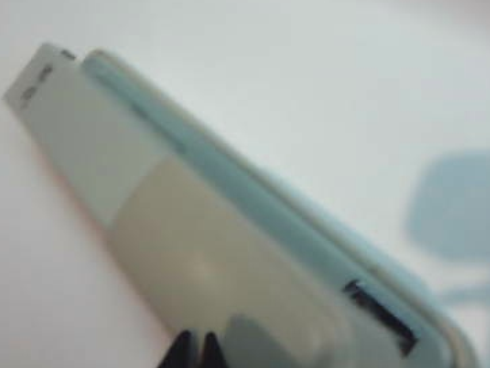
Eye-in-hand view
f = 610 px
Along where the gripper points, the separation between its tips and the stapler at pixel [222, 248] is 2.6 centimetres.
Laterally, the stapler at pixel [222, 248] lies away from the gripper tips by 0.2 centimetres right.
